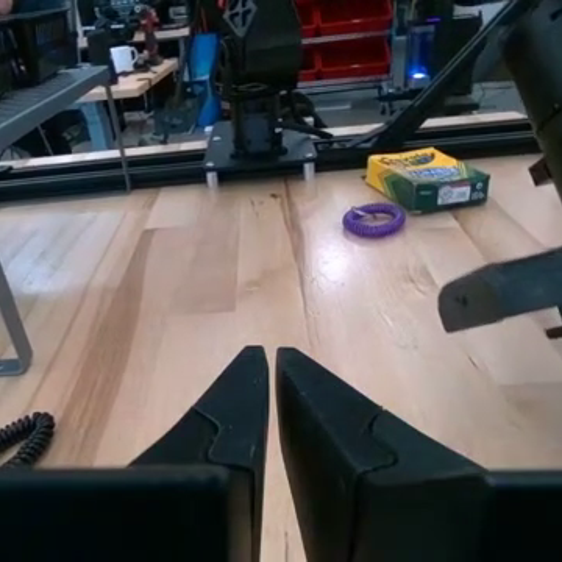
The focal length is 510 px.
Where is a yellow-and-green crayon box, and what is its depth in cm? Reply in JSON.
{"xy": [425, 178], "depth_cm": 44.6}
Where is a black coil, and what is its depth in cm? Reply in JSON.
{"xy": [32, 430], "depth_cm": 26.0}
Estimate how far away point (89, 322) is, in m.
0.354
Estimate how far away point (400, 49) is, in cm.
352.2
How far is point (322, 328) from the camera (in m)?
0.318
